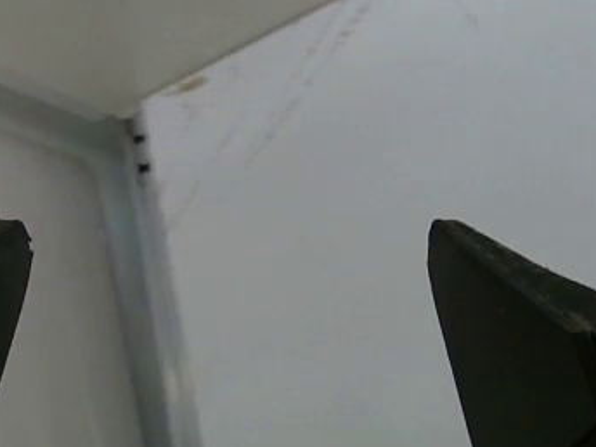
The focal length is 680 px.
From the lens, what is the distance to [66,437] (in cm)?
53.9

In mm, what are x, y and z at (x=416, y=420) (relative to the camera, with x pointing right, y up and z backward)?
(76, -127, -461)

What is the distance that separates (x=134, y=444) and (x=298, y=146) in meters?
0.302

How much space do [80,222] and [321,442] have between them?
30.2cm

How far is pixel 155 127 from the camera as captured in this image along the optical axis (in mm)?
599

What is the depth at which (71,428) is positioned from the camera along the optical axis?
546 mm

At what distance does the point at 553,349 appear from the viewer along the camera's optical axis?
3.69 inches

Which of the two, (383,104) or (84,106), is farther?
(84,106)

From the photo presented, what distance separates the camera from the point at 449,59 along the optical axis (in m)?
0.480

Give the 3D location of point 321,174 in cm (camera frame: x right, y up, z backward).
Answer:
(1.7, 3.8, -51.6)

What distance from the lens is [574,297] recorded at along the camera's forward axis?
0.329ft

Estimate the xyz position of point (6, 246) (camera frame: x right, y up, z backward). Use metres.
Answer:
(-0.061, -0.005, -0.137)

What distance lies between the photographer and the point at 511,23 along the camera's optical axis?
46.3cm

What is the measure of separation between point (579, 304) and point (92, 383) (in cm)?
54.5

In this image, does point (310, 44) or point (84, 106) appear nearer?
point (310, 44)

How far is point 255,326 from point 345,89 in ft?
0.635

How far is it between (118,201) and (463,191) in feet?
1.141

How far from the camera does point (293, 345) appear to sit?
509 mm

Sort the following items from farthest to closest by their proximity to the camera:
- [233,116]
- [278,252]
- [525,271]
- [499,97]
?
[233,116], [278,252], [499,97], [525,271]

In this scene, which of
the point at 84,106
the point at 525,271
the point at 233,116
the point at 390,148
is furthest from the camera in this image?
the point at 84,106

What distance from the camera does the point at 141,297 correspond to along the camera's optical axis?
0.615 m

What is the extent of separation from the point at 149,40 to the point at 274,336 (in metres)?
0.252

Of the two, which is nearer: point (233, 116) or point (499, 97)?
point (499, 97)
